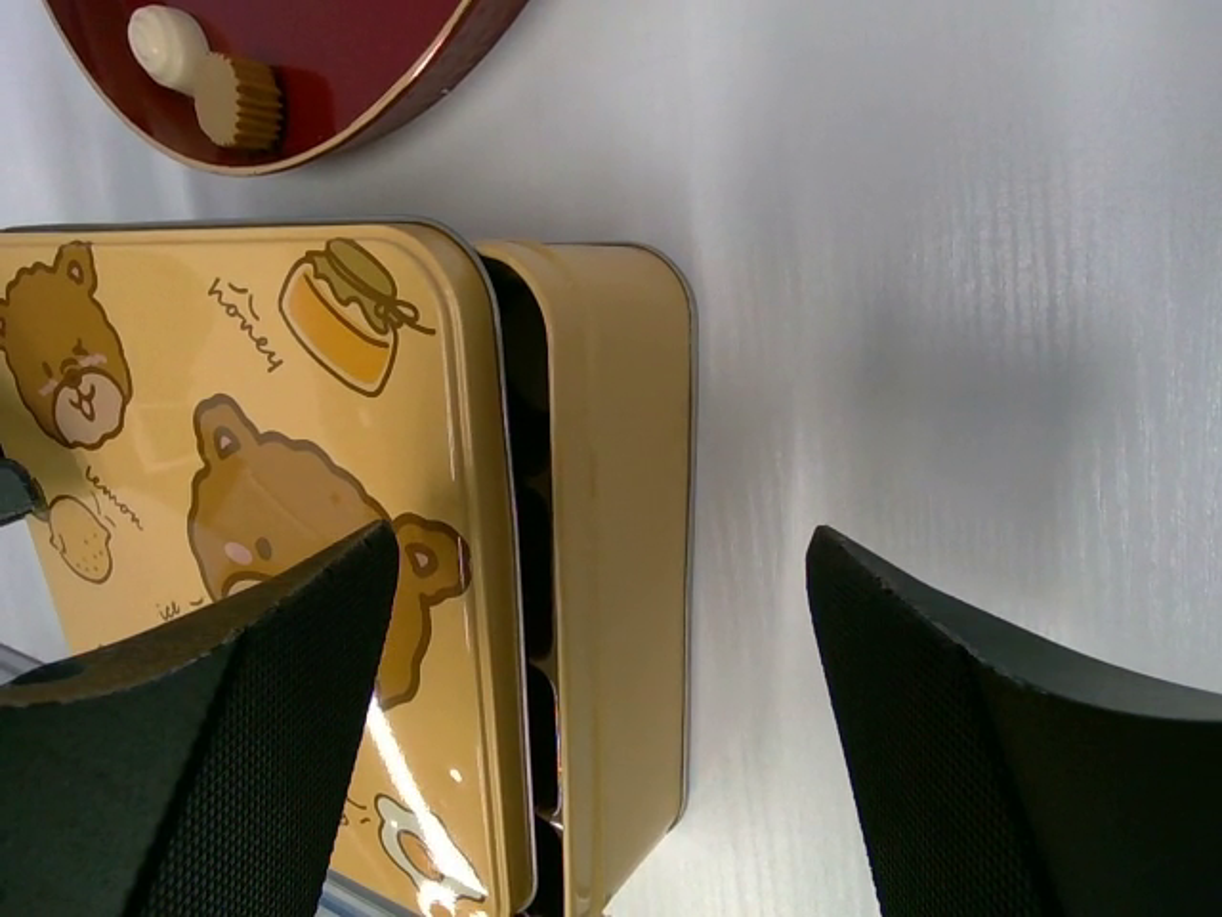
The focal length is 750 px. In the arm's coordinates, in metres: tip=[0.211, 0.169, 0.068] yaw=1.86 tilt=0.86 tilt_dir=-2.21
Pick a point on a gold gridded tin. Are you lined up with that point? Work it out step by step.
Gold gridded tin: pixel (231, 396)
Going straight down, the gripper lands at: (727, 489)
Gap right in the image ≈ -0.088 m
Gap up in the image ≈ 0.026 m
Image right, in the arm's axes = (cos(yaw), sin(yaw)) = (cos(1.86), sin(1.86)) = (-0.285, 0.958)
Image up, in the arm's axes = (-sin(yaw), cos(yaw)) = (-0.958, -0.285)
Move = gap right · image right + gap up · image up = -0.088 · (-0.285, 0.958) + 0.026 · (-0.958, -0.285) = (0.000, -0.092) m
Target = tip + move = (0.211, 0.169) + (0.000, -0.092) = (0.211, 0.077) m
Distance to move = √(0.000² + (-0.092)²) = 0.092 m
Lined up (within 0.02 m)? 0.092 ≥ 0.02, so no
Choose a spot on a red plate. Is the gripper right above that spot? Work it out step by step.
Red plate: pixel (363, 65)
Going straight down, the gripper lands at: (727, 489)
Gap right in the image ≈ -0.123 m
Gap up in the image ≈ 0.118 m
Image right, in the arm's axes = (cos(yaw), sin(yaw)) = (cos(1.86), sin(1.86)) = (-0.285, 0.958)
Image up, in the arm's axes = (-sin(yaw), cos(yaw)) = (-0.958, -0.285)
Move = gap right · image right + gap up · image up = -0.123 · (-0.285, 0.958) + 0.118 · (-0.958, -0.285) = (-0.078, -0.151) m
Target = tip + move = (0.211, 0.169) + (-0.078, -0.151) = (0.133, 0.018) m
Distance to move = √((-0.078)² + (-0.151)²) = 0.170 m
Lined up (within 0.02 m)? 0.170 ≥ 0.02, so no
